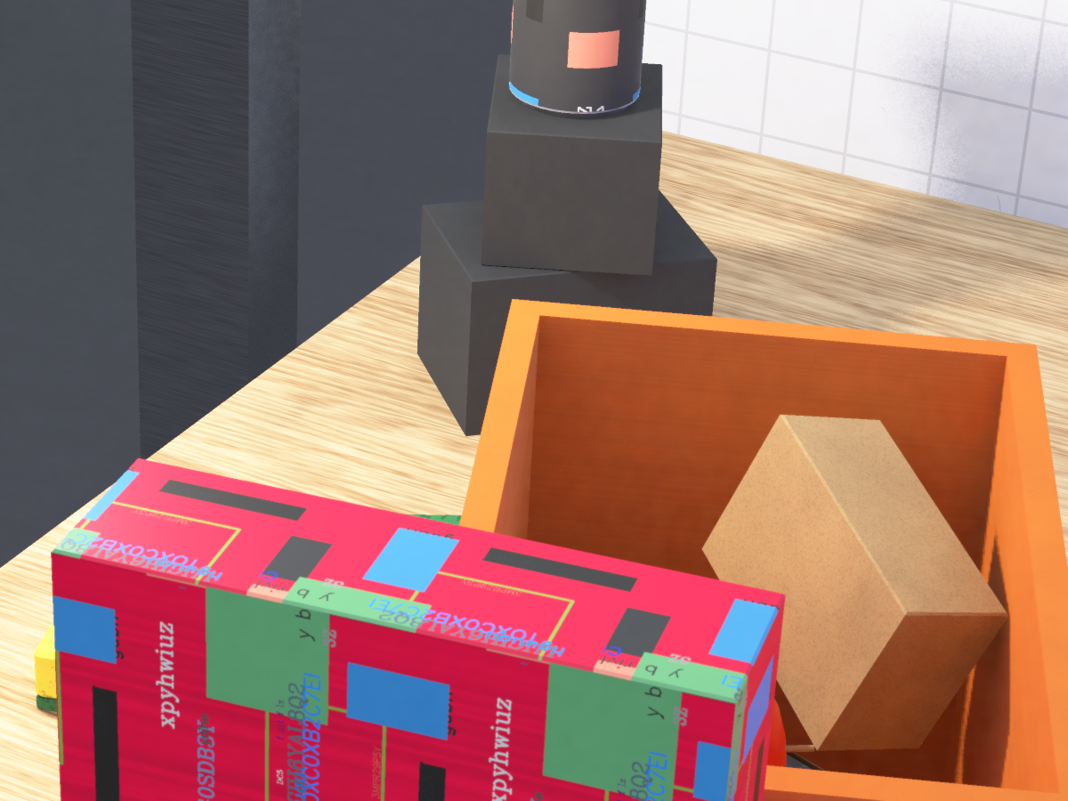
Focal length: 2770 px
[request] How far from the camera would you say the box at (572, 183) is?
[reply] 1.4 m
[request] Is the spot at (976, 521) more remote from the camera than the spot at (1003, 228)? (Y/N)
[reply] N
[request] Given the spot at (1028, 383) and the spot at (827, 279), return the one farther from the camera.
[reply] the spot at (827, 279)
[request] Tell me how much more distant the spot at (8, 416) is than the spot at (1002, 547).
[reply] 1.7 m
[request] What's the distance from my viewpoint to the spot at (948, 716)?
[reply] 1.1 m
